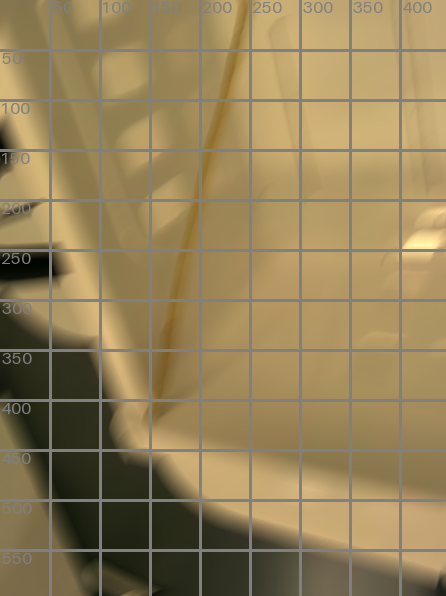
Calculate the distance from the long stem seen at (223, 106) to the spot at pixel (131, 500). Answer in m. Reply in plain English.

Around 2.07m.

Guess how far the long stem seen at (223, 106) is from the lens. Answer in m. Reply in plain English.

Close to 0.24m.

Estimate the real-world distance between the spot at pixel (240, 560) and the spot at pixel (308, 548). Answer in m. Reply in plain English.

0.31m

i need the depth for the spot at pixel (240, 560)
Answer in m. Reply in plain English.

The depth is 1.98m.

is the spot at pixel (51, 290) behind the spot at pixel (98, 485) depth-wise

No.

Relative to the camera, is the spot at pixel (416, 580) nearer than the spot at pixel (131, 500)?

Yes.

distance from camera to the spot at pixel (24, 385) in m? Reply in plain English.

Estimated at 2.08m.

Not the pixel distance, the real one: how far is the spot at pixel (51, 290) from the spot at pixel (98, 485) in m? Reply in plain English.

They're about 0.86m apart.

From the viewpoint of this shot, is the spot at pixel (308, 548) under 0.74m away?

No.

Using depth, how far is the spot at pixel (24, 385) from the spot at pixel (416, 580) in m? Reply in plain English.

Estimated: 1.35m.

